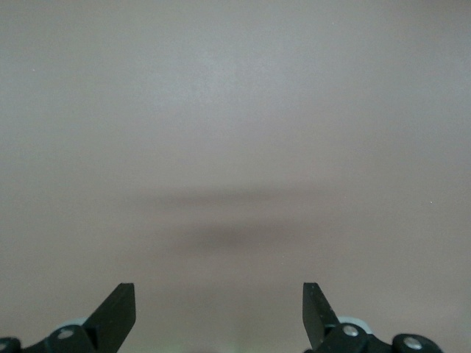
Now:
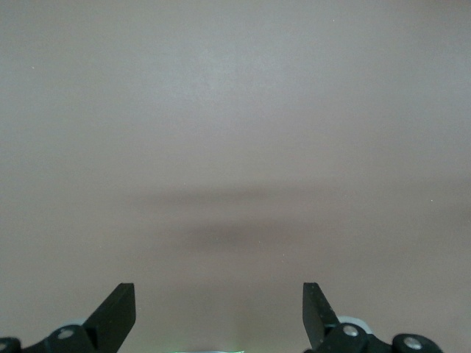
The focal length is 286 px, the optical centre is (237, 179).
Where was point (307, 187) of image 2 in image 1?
[307, 189]
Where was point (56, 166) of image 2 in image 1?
[56, 168]
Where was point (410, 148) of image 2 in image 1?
[409, 150]
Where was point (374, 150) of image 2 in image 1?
[373, 151]
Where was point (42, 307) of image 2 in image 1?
[42, 309]
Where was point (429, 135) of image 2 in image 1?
[428, 137]
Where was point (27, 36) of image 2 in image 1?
[28, 38]
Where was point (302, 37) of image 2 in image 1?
[301, 39]
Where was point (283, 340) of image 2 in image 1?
[283, 341]
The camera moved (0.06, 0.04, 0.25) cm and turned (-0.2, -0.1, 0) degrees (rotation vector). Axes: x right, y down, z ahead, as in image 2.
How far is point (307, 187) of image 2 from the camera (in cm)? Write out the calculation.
Same point in image 1: (307, 189)
Lens distortion: small
Corrected for the turn = (307, 189) rotated by (0.2, 0.1, 0) degrees = (308, 188)
Shift in x = 308 - 307 = 1 px, too small to triangulate
Depth by eye ~ 59.2 cm
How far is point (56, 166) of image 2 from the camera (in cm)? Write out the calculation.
Same point in image 1: (56, 168)
Lens distortion: small
Corrected for the turn = (56, 168) rotated by (0.2, 0.1, 0) degrees = (57, 167)
Shift in x = 57 - 56 = 1 px, too small to triangulate
Depth by eye ~ 56.8 cm
